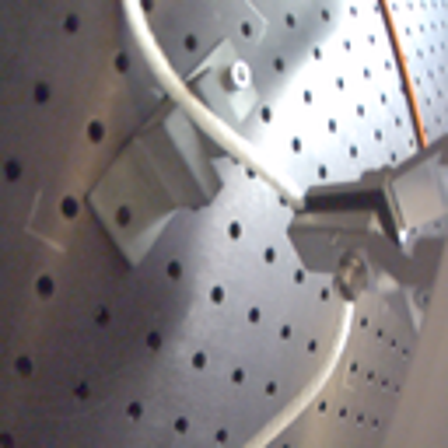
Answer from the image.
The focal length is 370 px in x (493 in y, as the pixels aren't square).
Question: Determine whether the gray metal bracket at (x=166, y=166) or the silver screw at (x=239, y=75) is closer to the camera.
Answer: The gray metal bracket is closer to the camera.

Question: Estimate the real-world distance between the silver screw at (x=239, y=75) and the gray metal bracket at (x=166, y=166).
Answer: Close to 2.2 in.

